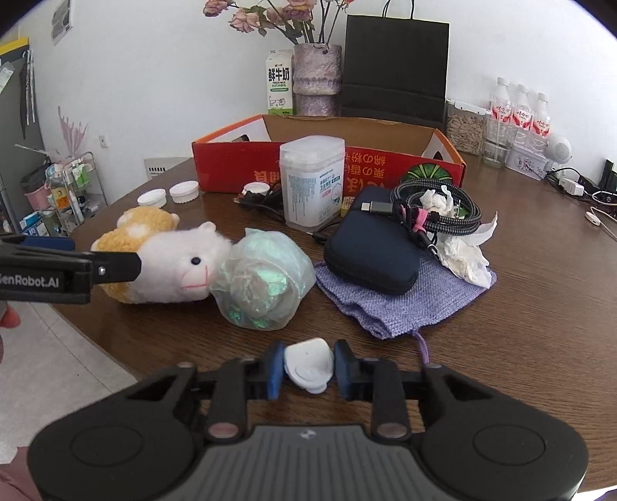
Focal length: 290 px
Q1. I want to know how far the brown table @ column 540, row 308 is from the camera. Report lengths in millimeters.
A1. Estimated at 197 mm.

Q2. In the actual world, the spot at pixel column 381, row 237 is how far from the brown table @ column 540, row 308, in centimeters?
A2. Estimated: 16.6 cm.

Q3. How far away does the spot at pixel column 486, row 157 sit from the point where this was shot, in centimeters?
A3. The depth is 53.4 cm.

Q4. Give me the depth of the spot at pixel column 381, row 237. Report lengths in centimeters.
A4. The spot at pixel column 381, row 237 sits about 21.8 cm away.

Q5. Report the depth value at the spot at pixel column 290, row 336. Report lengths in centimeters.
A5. Approximately 18.8 cm.

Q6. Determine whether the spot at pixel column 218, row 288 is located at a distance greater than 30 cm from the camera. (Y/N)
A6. N

